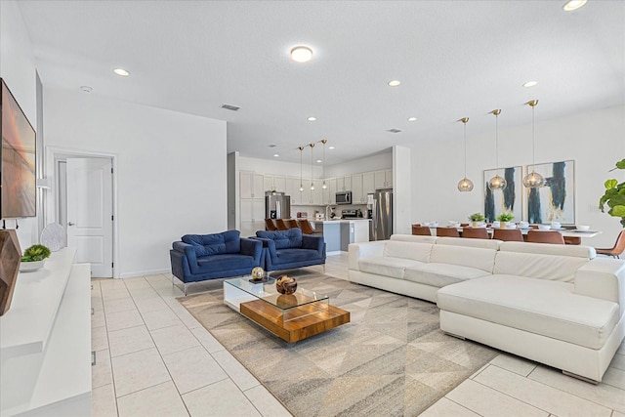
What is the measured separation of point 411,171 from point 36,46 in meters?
7.87

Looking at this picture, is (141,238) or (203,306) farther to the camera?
(141,238)

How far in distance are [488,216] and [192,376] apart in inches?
273

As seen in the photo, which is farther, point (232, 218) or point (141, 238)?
point (232, 218)

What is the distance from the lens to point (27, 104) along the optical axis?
3.20 m

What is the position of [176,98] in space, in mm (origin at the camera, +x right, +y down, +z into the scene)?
(-2171, -1758, 4727)

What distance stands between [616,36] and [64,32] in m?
5.73

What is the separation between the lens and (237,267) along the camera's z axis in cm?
445

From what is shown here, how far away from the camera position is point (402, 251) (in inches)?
176

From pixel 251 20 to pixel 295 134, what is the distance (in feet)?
13.5

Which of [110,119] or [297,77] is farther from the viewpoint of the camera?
[110,119]

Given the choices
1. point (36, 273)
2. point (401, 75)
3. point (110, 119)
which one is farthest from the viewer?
point (110, 119)

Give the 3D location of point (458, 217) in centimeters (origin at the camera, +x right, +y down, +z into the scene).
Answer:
(366, 22, 744)

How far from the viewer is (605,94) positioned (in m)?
4.67

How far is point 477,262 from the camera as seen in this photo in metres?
3.58

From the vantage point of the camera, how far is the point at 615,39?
317cm

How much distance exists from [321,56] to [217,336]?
3.22 m

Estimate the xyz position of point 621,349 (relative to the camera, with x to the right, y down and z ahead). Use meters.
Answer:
(2.57, 1.17, 2.47)

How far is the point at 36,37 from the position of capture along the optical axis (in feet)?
10.2

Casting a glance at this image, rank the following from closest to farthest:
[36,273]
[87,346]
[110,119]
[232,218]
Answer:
[87,346] → [36,273] → [110,119] → [232,218]

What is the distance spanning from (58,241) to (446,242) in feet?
15.4

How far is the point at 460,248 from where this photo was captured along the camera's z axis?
3842mm

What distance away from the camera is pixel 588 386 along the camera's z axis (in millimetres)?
1949
